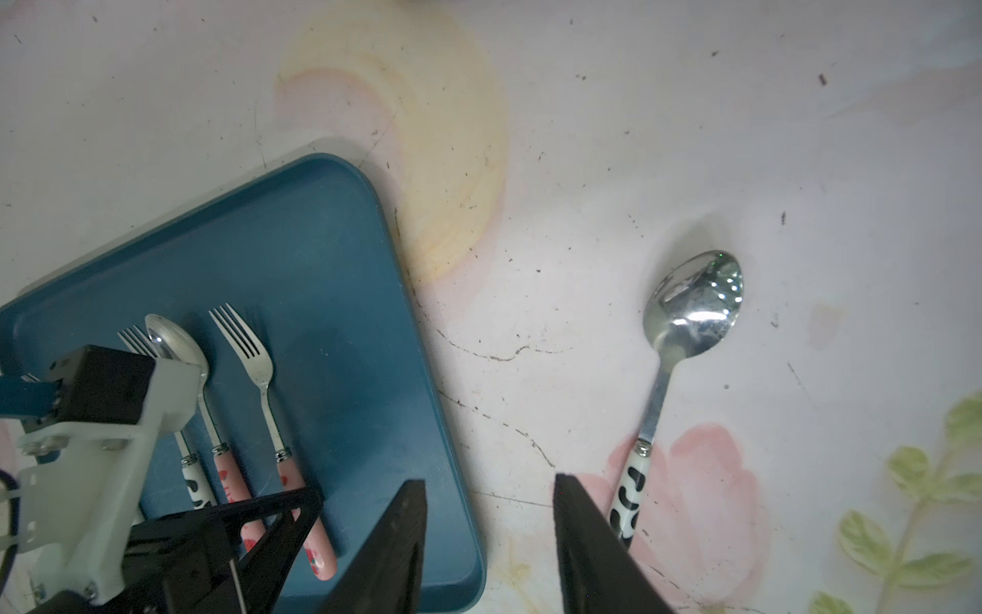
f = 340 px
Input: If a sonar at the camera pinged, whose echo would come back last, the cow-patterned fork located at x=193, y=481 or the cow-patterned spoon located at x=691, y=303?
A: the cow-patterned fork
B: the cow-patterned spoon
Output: A: the cow-patterned fork
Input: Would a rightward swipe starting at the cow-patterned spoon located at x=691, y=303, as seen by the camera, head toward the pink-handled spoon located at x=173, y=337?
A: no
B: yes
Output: A: no
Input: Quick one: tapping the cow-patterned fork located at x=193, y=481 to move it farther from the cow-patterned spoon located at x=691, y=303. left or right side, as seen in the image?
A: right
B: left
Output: A: right
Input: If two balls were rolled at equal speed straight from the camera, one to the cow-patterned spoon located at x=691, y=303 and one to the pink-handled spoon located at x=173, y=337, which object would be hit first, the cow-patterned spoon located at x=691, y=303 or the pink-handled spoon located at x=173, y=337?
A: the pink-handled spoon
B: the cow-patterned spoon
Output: B: the cow-patterned spoon
